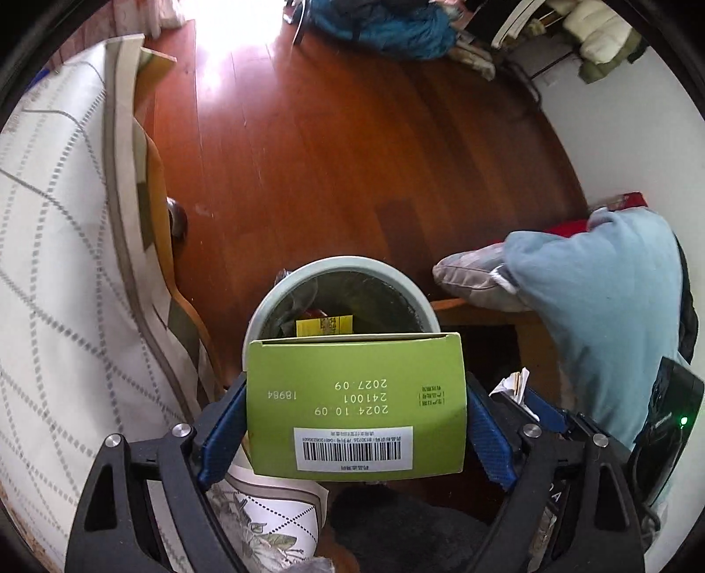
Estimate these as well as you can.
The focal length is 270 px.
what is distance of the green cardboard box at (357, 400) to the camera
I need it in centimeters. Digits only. 9.2
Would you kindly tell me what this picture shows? A gripper holds a green box with a barcode label above a round bin in a room with a wooden floor.
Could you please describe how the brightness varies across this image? Brightest at the top, dimmer below
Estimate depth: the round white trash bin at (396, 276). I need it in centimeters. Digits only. 33.3
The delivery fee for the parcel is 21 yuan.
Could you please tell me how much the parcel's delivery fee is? The delivery fee is 21 yuan.
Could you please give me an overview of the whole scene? This is an indoor room with a reddish-brown wooden floor, seen from above through a wide-angle lens. Patterned white fabric covers the left side, while light blue fabric and a white wall are on the right. In the foreground, a black and blue gripper holds a green box over a pale round bin.
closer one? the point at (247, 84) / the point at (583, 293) point at (583, 293)
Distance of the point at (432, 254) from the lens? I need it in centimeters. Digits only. 68.3
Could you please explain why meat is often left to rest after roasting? Resting lets the juices settle back through the meat, so less is lost when it is cut.
